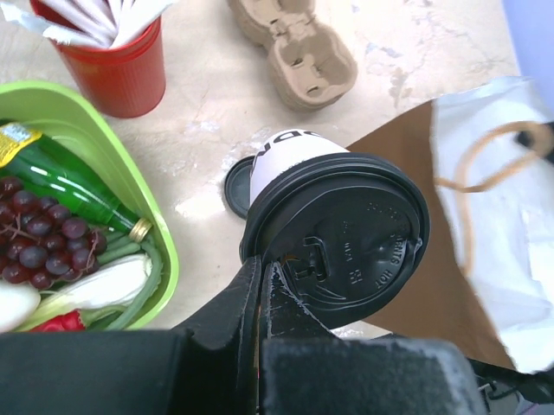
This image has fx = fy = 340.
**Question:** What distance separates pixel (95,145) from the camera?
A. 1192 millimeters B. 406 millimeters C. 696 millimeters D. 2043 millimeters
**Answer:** B. 406 millimeters

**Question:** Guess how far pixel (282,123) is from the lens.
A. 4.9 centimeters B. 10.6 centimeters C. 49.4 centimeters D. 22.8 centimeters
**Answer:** C. 49.4 centimeters

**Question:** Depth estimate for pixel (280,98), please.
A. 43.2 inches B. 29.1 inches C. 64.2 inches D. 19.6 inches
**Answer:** D. 19.6 inches

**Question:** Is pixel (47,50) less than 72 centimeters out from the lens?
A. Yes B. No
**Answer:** A. Yes

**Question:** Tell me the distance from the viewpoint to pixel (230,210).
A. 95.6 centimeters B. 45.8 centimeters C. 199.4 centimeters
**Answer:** B. 45.8 centimeters

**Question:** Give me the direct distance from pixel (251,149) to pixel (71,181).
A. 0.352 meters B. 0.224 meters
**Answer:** B. 0.224 meters

